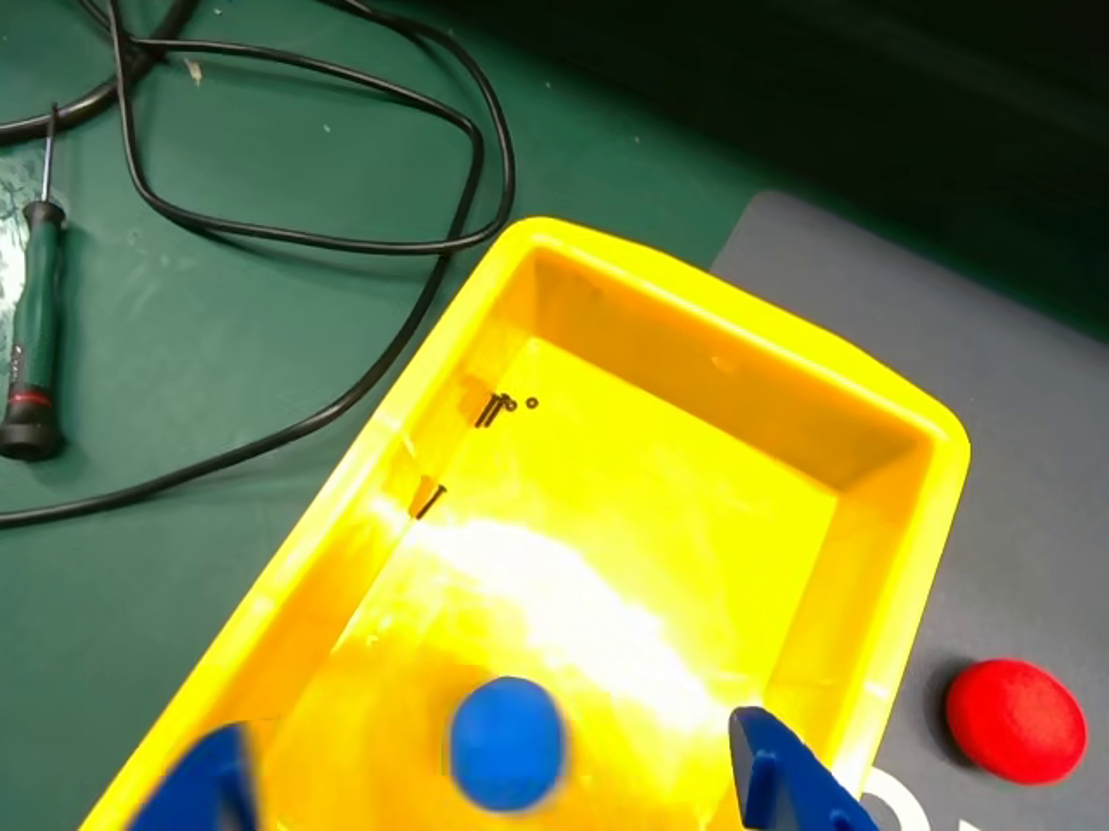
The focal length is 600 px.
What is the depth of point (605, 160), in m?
0.249
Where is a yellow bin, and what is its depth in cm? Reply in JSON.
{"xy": [690, 527], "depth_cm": 20.0}
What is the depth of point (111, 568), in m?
0.190
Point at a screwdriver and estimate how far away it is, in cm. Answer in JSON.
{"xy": [28, 428], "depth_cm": 19.3}
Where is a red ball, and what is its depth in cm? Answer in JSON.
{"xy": [1014, 719], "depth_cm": 16.4}
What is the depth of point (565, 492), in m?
0.203
